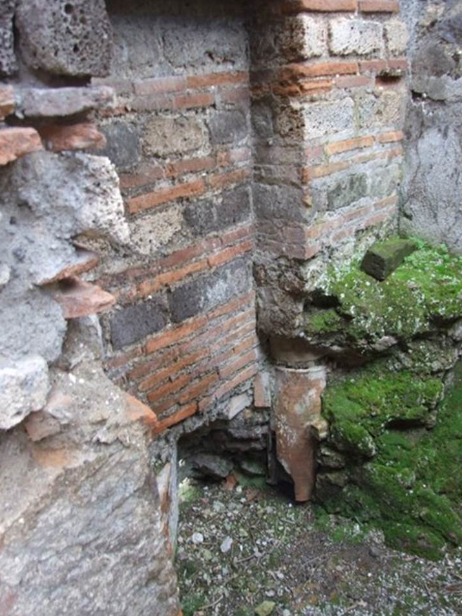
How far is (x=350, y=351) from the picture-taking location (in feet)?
8.66

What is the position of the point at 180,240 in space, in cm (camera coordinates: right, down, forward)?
(-19, -25, 219)

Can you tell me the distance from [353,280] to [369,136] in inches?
24.5

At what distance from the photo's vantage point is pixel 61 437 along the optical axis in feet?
3.99

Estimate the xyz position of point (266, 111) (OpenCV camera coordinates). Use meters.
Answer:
(0.14, -0.76, 2.29)

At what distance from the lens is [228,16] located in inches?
84.8

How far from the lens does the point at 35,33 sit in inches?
42.1

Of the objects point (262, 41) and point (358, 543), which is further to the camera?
point (358, 543)

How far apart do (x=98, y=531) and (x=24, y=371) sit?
15.8 inches

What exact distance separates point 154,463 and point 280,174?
49.9 inches

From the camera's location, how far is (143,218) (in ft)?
6.63

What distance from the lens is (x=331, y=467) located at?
2746 millimetres

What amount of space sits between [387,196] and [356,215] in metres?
0.27

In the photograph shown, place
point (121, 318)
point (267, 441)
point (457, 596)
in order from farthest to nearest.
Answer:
point (267, 441) → point (457, 596) → point (121, 318)

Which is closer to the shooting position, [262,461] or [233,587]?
[233,587]

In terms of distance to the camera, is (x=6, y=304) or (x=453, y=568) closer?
(x=6, y=304)

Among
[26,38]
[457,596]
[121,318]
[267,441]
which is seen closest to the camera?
[26,38]

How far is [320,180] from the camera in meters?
2.35

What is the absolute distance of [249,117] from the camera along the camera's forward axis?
7.69 ft

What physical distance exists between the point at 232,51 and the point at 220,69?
0.10m

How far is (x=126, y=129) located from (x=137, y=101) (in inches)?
4.0

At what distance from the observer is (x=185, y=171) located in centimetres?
213

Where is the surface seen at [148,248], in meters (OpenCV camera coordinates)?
(-0.29, -0.21, 2.07)
